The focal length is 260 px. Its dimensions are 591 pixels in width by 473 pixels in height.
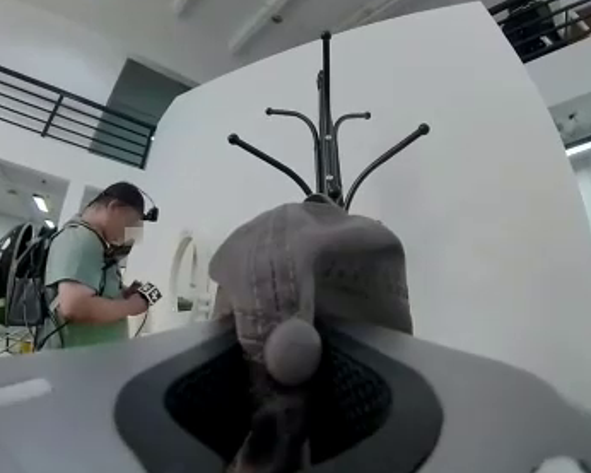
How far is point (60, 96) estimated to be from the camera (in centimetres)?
268.7

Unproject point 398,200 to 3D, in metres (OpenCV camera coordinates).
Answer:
(0.281, -0.091, 0.670)

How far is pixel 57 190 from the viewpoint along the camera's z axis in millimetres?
3163

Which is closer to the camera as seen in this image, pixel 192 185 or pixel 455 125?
pixel 455 125

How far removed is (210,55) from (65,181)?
423.5cm

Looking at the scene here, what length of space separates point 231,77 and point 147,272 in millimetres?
1886

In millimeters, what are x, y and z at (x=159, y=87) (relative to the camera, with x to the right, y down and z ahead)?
(-2743, -2885, 4204)

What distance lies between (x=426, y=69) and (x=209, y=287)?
4.498 ft

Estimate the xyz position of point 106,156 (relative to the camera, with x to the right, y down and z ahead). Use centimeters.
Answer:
(-297.1, -115.4, 334.0)

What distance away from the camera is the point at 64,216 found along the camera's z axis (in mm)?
2724

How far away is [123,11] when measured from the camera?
3.35 metres

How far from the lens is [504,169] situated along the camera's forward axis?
1.570ft

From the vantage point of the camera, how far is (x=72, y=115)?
288.2cm

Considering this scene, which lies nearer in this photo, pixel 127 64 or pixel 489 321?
pixel 489 321

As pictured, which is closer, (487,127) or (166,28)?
(487,127)

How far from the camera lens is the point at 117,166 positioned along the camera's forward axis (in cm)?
338.8

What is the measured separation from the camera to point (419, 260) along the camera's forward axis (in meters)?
0.61

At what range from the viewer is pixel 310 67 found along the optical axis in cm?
108.4

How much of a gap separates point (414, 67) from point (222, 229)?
1146mm

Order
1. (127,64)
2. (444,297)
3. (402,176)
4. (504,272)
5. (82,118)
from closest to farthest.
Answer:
(504,272) < (444,297) < (402,176) < (82,118) < (127,64)

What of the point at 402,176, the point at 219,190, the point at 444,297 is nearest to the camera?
the point at 444,297

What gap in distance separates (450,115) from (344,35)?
2.388 ft

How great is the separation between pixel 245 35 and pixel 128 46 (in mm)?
2520
